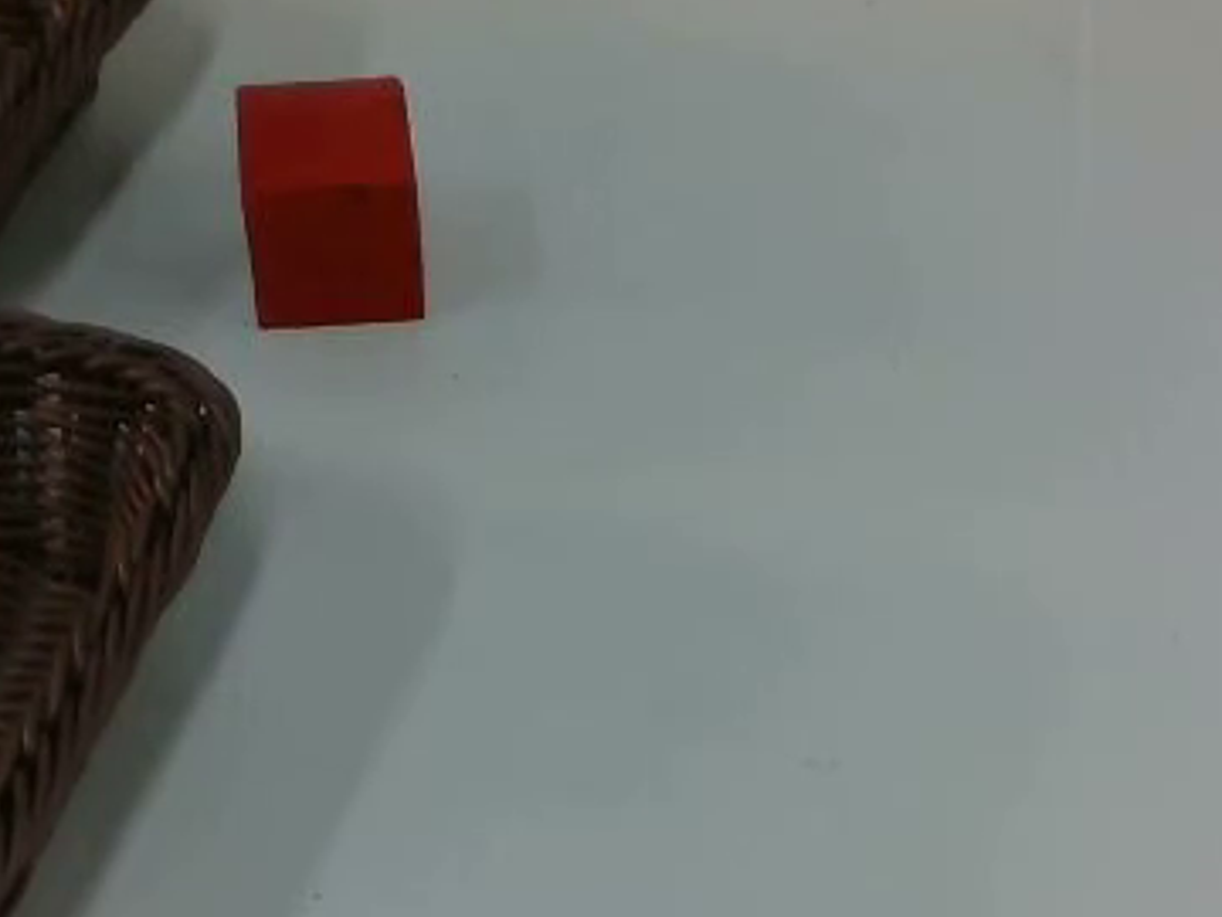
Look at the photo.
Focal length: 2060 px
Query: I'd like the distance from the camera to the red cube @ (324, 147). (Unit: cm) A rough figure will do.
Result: roughly 57cm
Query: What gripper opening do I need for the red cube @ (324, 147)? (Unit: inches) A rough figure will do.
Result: roughly 2in
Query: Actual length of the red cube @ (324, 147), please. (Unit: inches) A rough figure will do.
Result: roughly 3in
